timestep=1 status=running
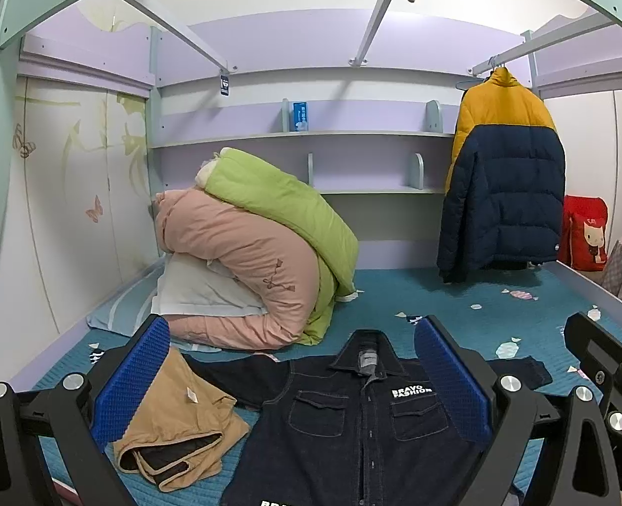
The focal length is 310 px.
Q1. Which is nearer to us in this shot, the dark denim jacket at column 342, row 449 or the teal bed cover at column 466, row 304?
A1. the dark denim jacket

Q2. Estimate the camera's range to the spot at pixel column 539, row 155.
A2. approximately 85.4 centimetres

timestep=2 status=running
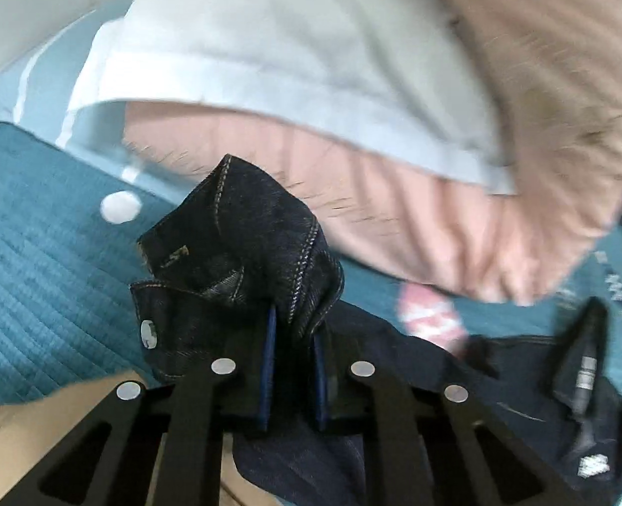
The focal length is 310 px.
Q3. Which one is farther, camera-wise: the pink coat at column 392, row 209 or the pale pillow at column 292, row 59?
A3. the pink coat

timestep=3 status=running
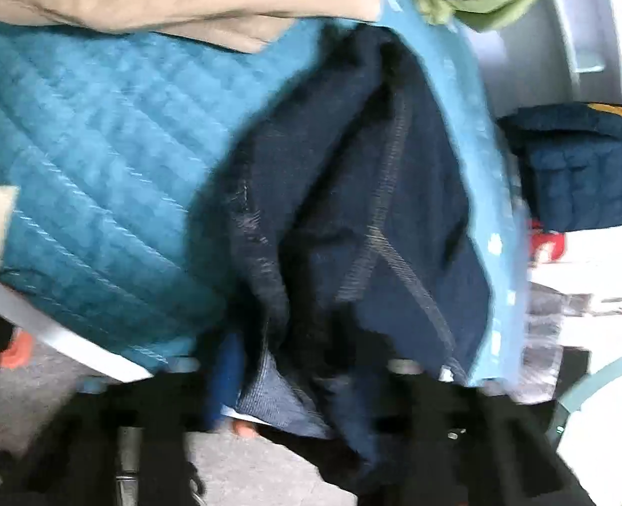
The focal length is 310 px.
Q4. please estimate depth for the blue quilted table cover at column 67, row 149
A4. approximately 7.1 centimetres

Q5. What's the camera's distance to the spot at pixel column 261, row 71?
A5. approximately 13.0 centimetres

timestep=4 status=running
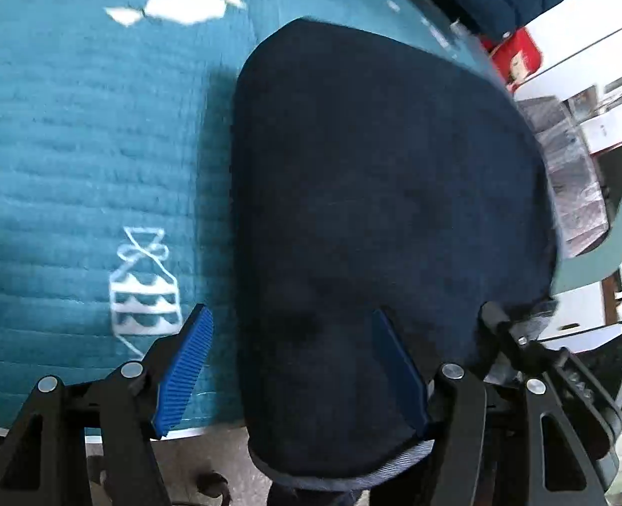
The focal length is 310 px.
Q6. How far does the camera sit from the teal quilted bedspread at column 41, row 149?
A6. approximately 11.3 centimetres

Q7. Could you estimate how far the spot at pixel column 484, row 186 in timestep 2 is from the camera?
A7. approximately 20.4 centimetres

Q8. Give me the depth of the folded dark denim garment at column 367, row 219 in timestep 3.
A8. approximately 14.7 centimetres

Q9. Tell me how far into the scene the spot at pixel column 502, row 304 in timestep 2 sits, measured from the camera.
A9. approximately 29.1 centimetres

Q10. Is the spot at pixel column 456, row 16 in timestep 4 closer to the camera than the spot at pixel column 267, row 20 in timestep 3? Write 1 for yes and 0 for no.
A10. 0

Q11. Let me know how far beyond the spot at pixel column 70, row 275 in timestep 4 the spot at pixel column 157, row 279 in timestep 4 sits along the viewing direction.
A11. approximately 3.0 centimetres

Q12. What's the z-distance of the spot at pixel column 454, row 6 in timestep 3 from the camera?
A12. approximately 38.8 centimetres

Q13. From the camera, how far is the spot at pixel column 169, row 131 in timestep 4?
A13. approximately 16.6 centimetres

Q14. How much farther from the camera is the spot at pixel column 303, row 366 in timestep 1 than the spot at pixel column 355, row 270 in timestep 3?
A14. 60.2 centimetres

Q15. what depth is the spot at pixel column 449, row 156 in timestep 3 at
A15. approximately 22.0 centimetres

